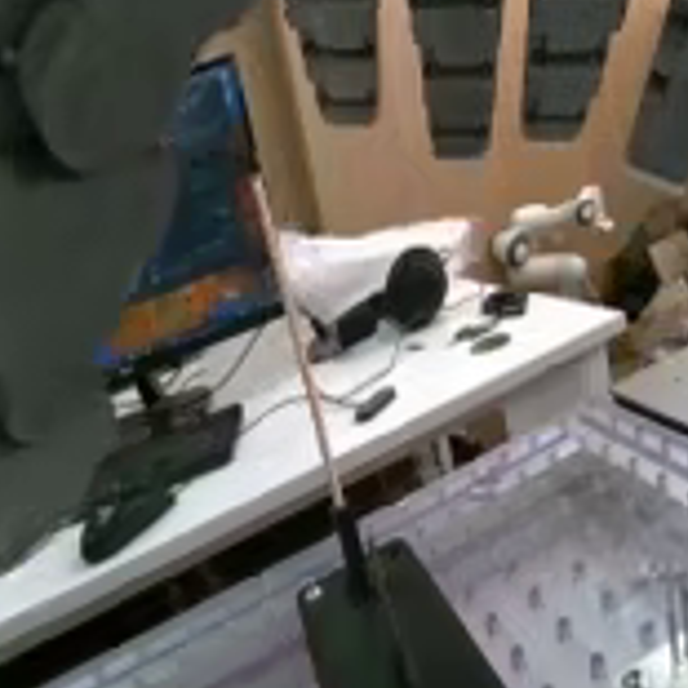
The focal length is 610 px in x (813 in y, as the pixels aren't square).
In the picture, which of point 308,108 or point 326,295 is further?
point 308,108

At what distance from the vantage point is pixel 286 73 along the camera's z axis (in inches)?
100.37

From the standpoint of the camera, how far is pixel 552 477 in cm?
37.3

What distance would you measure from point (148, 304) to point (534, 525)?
79.0 cm

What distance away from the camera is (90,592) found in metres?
0.646

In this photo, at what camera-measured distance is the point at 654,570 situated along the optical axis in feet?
0.895

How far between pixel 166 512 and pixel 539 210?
2.288m

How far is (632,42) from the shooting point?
2.945 meters

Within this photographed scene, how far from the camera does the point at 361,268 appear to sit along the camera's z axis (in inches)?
43.47

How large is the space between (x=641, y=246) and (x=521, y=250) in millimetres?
842

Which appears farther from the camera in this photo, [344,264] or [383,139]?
[383,139]

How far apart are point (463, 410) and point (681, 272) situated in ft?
6.941

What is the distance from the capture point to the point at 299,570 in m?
0.385

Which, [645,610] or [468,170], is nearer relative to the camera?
[645,610]

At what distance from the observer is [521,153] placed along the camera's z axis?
9.255 ft

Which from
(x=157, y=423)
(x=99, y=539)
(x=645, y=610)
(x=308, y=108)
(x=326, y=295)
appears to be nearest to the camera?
(x=645, y=610)

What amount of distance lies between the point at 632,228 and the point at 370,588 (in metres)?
3.135

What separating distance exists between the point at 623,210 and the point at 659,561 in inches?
121.51

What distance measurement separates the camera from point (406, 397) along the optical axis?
0.784 metres

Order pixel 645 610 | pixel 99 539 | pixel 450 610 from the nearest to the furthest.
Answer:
pixel 645 610 < pixel 450 610 < pixel 99 539

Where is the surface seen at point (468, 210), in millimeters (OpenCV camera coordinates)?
(569, -458, 2745)

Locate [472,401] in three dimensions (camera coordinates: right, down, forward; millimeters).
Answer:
(157, 53, 730)

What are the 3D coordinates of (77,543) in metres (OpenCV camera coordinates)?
(-0.306, 0.175, 0.735)
